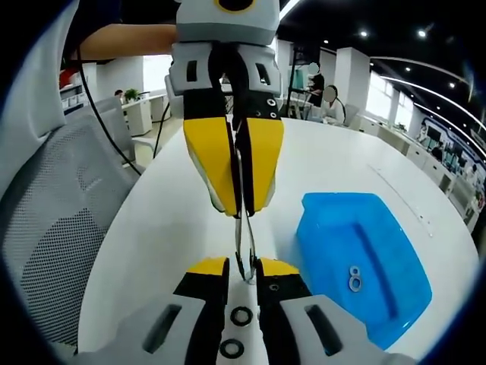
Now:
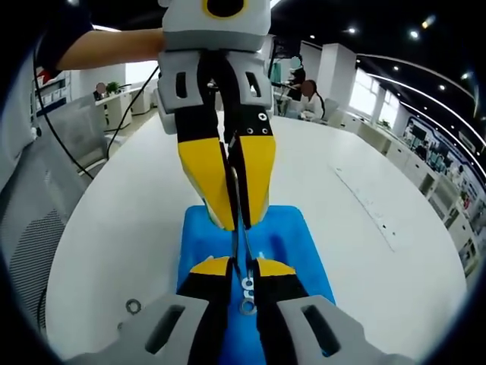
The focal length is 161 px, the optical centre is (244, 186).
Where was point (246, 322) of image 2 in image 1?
[355, 299]
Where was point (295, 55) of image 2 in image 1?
[313, 61]
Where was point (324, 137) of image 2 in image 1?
[357, 141]
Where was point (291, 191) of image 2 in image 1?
[352, 187]
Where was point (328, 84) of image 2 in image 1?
[345, 88]
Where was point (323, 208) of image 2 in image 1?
hidden
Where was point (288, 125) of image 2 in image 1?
[324, 129]
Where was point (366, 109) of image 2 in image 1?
[382, 112]
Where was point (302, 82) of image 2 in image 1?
[323, 88]
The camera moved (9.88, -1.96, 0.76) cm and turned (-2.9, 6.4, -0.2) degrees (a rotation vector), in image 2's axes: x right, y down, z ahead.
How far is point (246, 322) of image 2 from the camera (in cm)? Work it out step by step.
Match in image 1: (355, 299)
Lens distortion: too large to triangulate
Estimated depth ≈ 11.2 cm
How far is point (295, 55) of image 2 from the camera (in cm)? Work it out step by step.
Match in image 1: (313, 61)
Lens distortion: too large to triangulate
Estimated depth ≈ 125.6 cm
